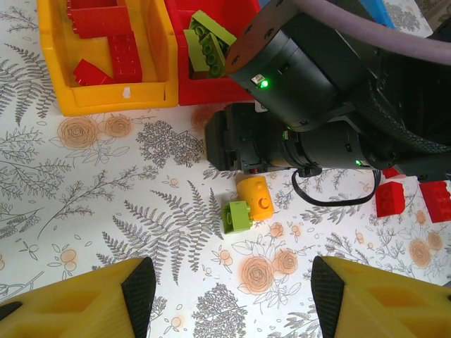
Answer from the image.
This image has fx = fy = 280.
If the robot turned its wrist camera as little as possible so that the orange-yellow plastic bin near (x=105, y=95) ended up dead centre, would it turn right or left?
a. right b. left
Answer: b. left
Someone facing the camera is told to glance toward the orange-yellow plastic bin near (x=105, y=95). With 12 o'clock straight ahead, should they glance nearer 9 o'clock or 3 o'clock?
a. 3 o'clock b. 9 o'clock
Answer: a. 3 o'clock
